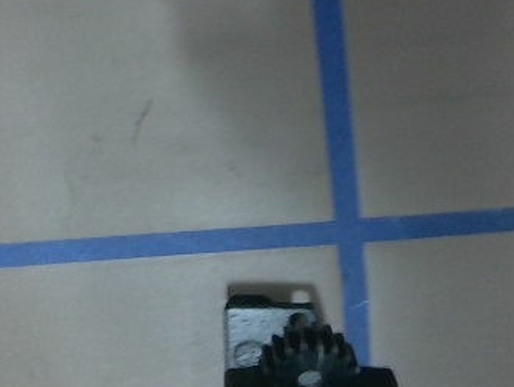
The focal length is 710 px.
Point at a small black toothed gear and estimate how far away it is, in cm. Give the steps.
Pixel: (308, 367)
Edges: (264, 383), (352, 379)
Size in the image = √((352 - 264)² + (383 - 379)²) = 88 px
Physical size ≈ 1.9 cm
Depth = focal length × physical size / size in the image = 710 × 1.9 / 88 = 15.3 cm
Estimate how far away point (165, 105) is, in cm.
25.3
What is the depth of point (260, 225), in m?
0.27
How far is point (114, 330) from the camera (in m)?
0.28
